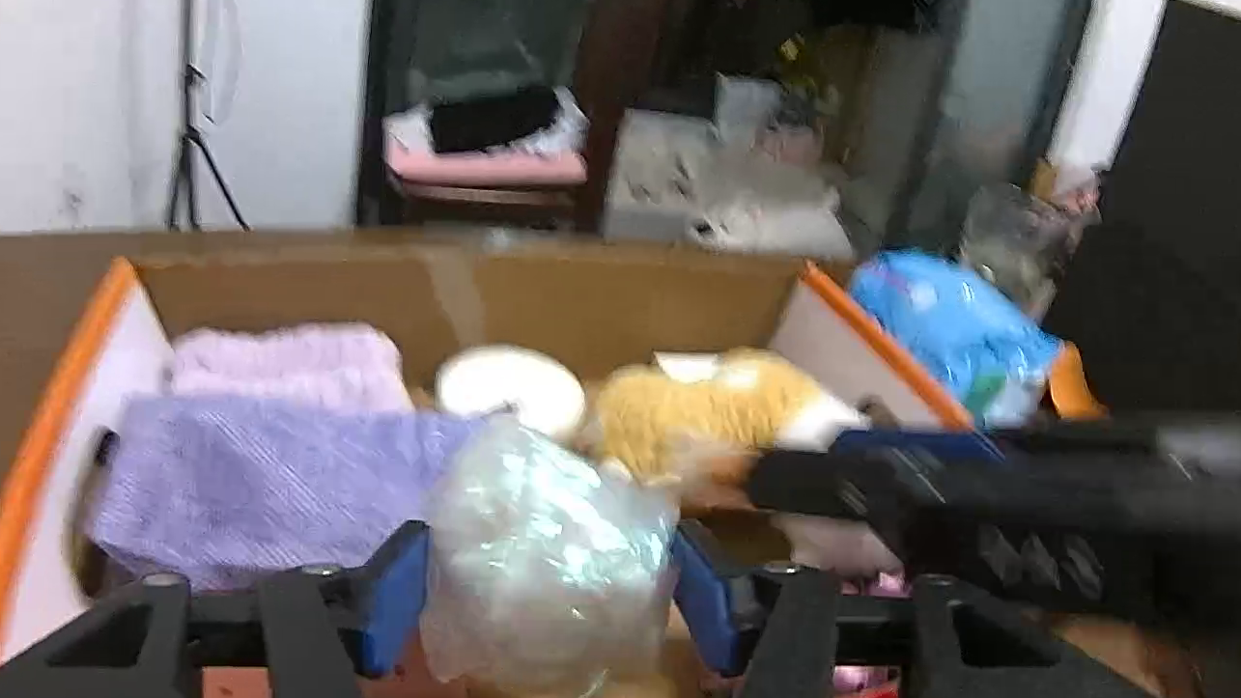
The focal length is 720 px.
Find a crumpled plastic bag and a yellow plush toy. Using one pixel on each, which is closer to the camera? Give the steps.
Crumpled plastic bag: at (549, 546), depth ≈ 13.9 cm
Yellow plush toy: at (703, 421), depth ≈ 26.3 cm
Compare the depths: 13.9 < 26.3
Answer: crumpled plastic bag
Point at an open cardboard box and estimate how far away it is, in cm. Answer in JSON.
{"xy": [27, 460], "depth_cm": 16.2}
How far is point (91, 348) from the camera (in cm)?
21.2
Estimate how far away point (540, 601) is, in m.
0.134
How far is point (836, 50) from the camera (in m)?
3.203
